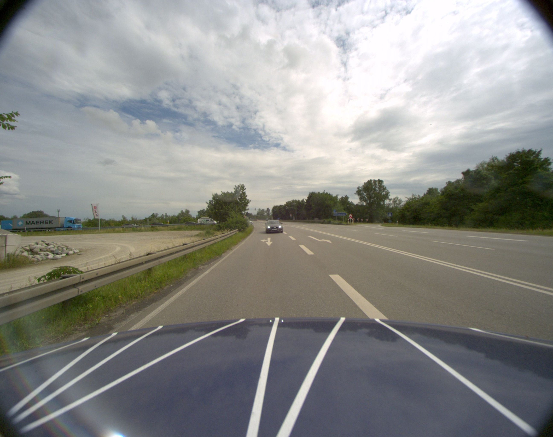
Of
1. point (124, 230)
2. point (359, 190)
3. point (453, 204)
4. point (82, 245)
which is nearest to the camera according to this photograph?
point (82, 245)

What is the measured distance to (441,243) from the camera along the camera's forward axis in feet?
33.5

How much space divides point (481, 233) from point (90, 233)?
71034 millimetres

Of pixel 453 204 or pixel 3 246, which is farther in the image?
pixel 453 204

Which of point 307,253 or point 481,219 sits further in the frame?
point 481,219

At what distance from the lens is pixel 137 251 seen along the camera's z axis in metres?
20.7

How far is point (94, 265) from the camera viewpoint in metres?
14.8

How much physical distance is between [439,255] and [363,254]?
263 cm

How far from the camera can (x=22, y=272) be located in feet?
43.5

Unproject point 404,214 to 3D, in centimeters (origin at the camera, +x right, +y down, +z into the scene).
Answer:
(2792, -144, 4265)

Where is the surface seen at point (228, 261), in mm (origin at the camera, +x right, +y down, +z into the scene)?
(-1965, 1648, 7778)

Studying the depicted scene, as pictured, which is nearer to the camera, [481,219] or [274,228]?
[274,228]

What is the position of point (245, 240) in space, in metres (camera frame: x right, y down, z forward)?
(-2.60, 1.60, 15.88)

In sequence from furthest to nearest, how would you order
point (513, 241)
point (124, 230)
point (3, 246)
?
point (124, 230), point (3, 246), point (513, 241)

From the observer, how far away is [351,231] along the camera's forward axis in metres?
20.2

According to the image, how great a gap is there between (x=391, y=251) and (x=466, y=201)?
103ft

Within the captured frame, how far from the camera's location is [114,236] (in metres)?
38.7

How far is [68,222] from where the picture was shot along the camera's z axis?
54.7 metres

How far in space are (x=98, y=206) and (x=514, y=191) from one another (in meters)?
78.7

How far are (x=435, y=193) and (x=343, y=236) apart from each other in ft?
158

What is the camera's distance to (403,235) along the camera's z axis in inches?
572

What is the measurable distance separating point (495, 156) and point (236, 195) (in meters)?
48.0

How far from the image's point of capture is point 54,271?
43.4 feet
